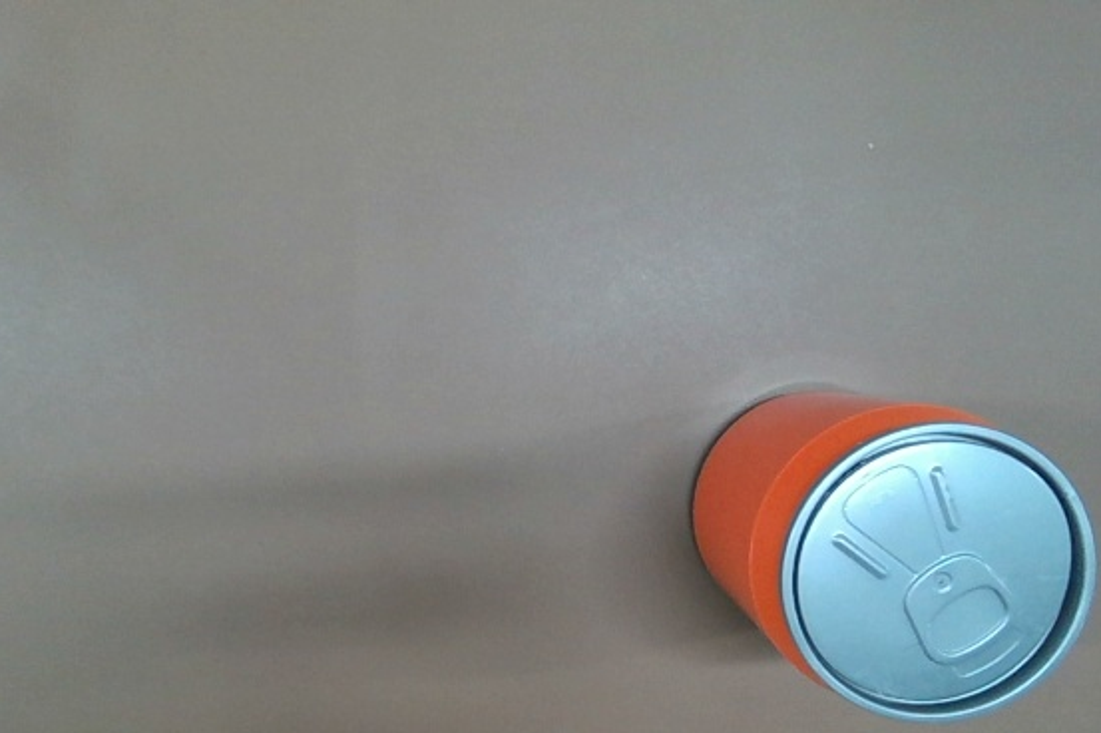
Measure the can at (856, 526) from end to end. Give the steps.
True size: about 25.2 cm
Opposite edges: (713, 448), (1071, 644)
Size in the image = sqrt((1071 - 713)^2 + (644 - 448)^2) = 408 px
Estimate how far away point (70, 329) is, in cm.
61.9
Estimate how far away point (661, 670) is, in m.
0.641
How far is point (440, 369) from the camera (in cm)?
61.2
